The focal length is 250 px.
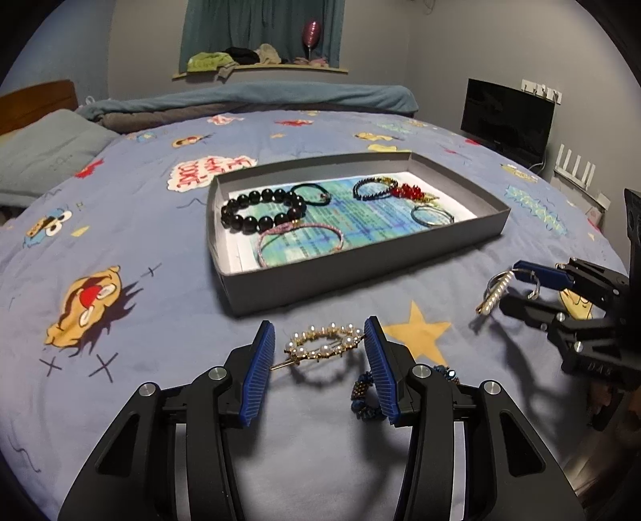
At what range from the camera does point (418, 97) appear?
188.7cm

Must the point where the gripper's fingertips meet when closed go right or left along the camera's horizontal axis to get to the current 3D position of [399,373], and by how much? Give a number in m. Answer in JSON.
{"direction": "right", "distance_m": 0.028}

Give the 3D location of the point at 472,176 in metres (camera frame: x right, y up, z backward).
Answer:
(0.296, 0.171, -0.395)

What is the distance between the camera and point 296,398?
11.1 cm

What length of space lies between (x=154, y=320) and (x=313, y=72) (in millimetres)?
2455

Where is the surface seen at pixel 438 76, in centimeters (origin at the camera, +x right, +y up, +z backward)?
(106.8, 169.7, -154.8)

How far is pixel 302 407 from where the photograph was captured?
4.23 inches

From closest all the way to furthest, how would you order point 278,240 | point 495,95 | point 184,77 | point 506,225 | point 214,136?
1. point 278,240
2. point 506,225
3. point 214,136
4. point 495,95
5. point 184,77

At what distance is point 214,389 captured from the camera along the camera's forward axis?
6.6cm

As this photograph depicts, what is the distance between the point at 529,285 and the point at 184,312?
0.29 meters

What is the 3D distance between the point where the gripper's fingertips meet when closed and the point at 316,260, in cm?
3.9

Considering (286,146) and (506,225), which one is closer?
(506,225)

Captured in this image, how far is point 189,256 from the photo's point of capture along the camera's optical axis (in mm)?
188

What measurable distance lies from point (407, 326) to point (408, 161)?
11.57 inches

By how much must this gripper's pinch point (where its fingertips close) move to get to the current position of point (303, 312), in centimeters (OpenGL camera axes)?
(-1.0, 0.5, -2.1)

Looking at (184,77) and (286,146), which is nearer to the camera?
(286,146)

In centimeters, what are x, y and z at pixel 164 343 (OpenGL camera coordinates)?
(-9.3, -4.7, -12.1)

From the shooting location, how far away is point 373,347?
10.0 cm

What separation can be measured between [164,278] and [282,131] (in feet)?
1.84

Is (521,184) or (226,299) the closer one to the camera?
(226,299)

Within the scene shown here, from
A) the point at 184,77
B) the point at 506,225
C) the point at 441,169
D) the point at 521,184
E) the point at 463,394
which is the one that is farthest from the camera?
the point at 184,77

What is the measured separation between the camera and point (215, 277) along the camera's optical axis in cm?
17.1

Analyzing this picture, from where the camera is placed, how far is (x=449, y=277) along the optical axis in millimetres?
181

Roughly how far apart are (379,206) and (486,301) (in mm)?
160

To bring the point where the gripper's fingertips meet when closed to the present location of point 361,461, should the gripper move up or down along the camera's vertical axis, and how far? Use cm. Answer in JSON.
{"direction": "down", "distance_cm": 5.9}

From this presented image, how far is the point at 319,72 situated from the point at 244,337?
8.143 ft

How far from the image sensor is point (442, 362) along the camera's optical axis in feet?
0.43
